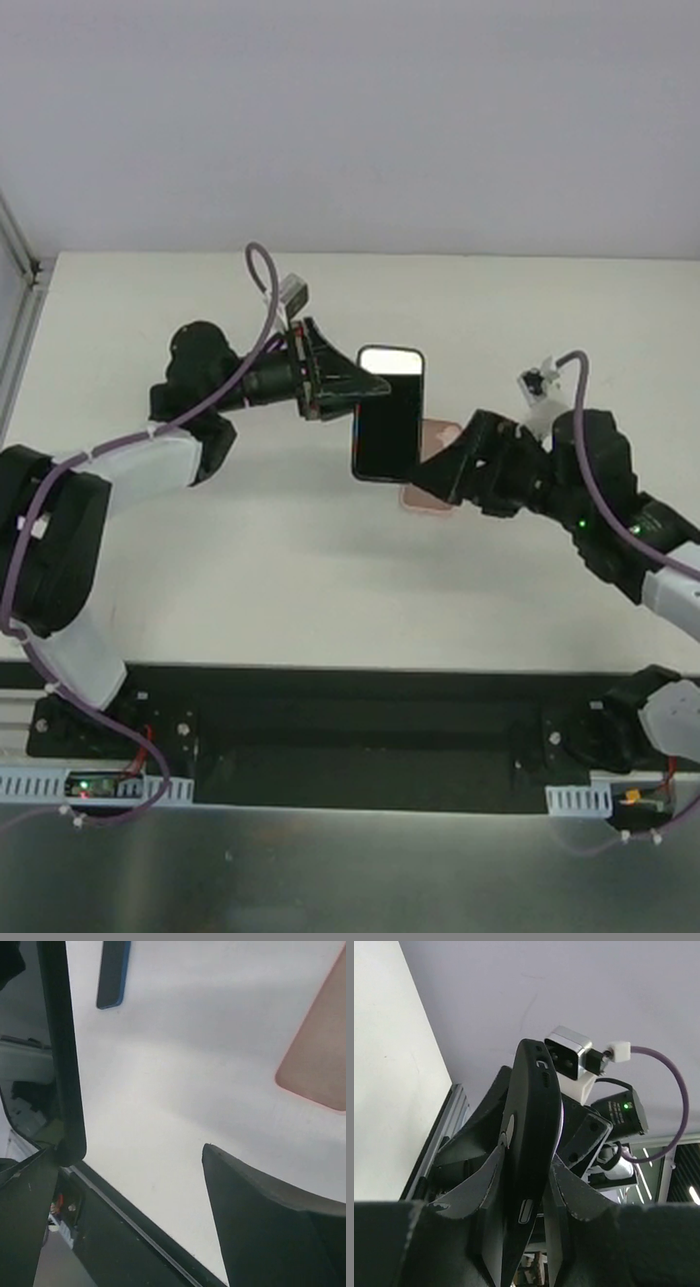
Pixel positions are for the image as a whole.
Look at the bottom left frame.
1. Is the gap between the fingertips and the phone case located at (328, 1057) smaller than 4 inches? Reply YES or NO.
NO
